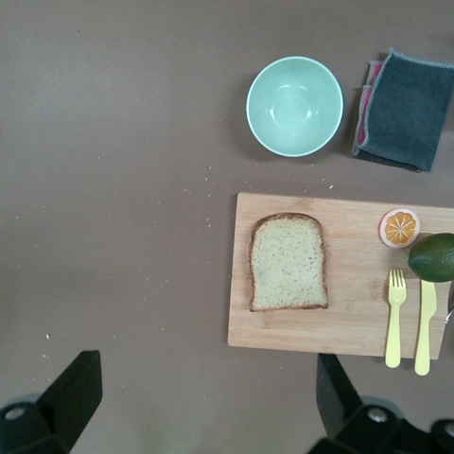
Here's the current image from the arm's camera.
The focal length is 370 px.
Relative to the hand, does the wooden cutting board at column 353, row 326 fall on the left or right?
right
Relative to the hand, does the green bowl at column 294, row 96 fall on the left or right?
right
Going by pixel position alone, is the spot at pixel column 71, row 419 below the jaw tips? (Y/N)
Y
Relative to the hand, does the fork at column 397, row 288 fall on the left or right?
right
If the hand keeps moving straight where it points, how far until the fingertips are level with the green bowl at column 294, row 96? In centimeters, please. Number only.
34.3
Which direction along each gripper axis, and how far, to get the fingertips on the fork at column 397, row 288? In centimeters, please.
right 24.7, down 6.8, forward 35.5
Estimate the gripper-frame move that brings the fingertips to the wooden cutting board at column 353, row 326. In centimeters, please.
right 19.1, down 13.4, forward 37.5
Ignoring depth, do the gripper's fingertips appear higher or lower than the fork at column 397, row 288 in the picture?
lower
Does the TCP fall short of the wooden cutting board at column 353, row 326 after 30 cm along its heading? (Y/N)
Y
